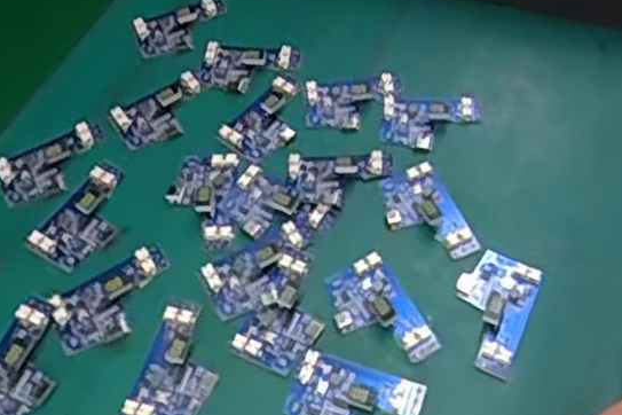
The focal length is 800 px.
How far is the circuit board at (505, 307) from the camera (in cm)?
39.2
